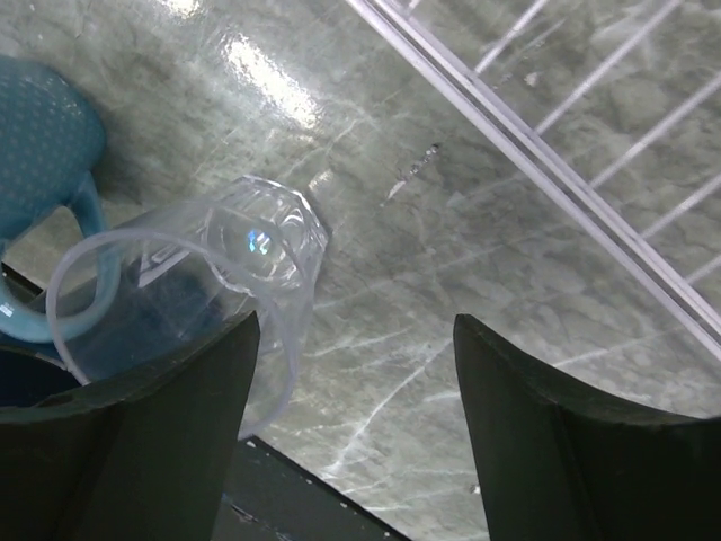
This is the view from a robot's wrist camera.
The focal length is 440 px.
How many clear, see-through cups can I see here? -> There is one clear cup.
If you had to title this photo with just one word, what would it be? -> Kitchenware
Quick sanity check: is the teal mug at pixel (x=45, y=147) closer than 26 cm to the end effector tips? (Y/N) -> Y
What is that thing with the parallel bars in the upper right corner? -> A white wire rack
